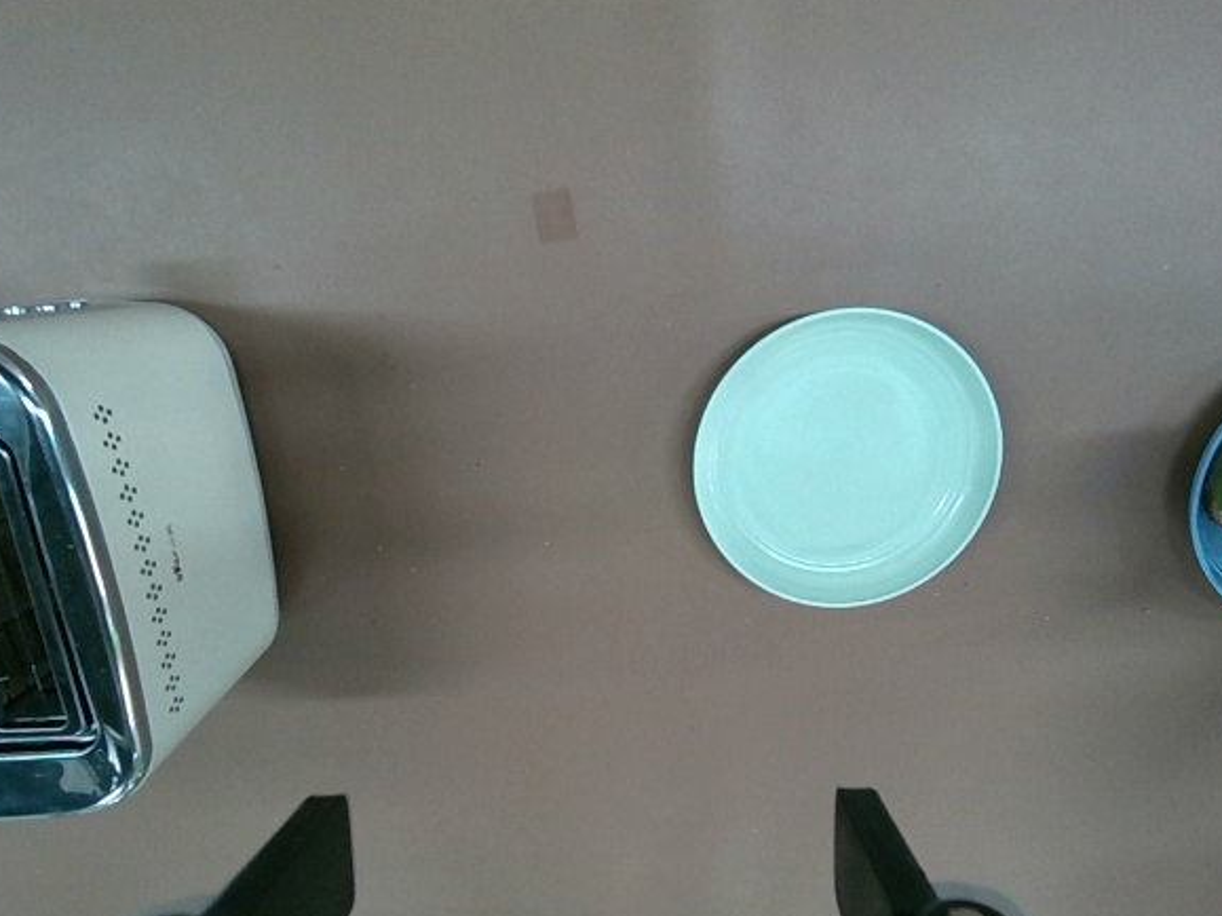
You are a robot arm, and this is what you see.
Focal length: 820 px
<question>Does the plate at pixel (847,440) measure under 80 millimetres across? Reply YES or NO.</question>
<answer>NO</answer>
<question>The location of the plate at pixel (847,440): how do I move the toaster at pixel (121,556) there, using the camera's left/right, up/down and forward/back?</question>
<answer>right 385 millimetres, up 67 millimetres, forward 146 millimetres</answer>
